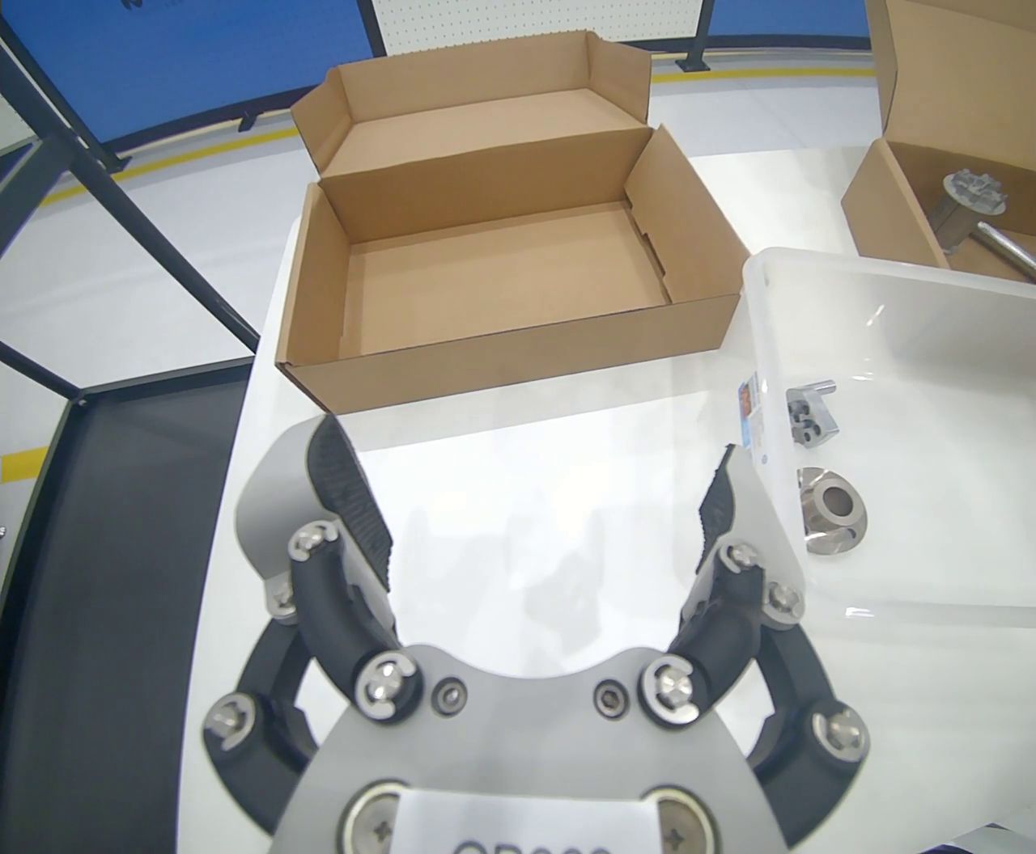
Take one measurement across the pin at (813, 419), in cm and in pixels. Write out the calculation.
True size ~ 4.2 cm
Edges: (808, 386), (818, 446)
Apparent size = sqrt((818 - 808)**2 + (446 - 386)**2) = 61 px
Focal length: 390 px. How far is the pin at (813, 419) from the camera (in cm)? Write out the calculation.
Depth = focal length * true size / apparent size = 390 * 4.2 / 61 = 26.9 cm
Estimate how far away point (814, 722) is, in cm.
6.3
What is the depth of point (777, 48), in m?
1.52
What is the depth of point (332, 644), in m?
0.07
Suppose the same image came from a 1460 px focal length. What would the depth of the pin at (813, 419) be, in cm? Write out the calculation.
Depth = focal length * true size / apparent size = 1460 * 4.2 / 61 = 100.5 cm
